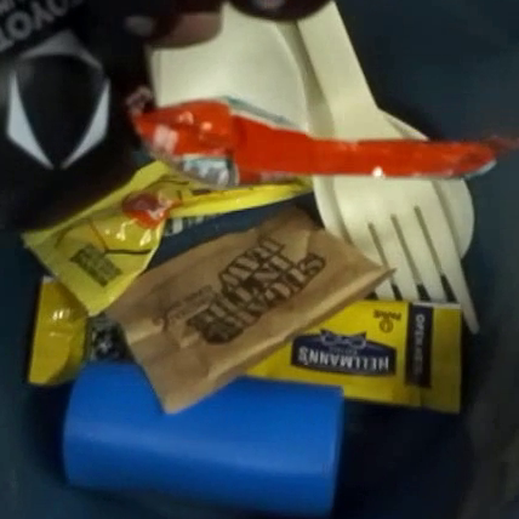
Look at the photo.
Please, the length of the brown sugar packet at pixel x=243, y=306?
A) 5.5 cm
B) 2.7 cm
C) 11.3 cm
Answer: A
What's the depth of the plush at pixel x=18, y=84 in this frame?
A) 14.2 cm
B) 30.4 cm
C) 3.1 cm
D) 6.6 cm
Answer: A
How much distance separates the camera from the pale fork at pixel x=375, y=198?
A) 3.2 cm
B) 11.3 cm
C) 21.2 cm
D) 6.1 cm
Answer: C
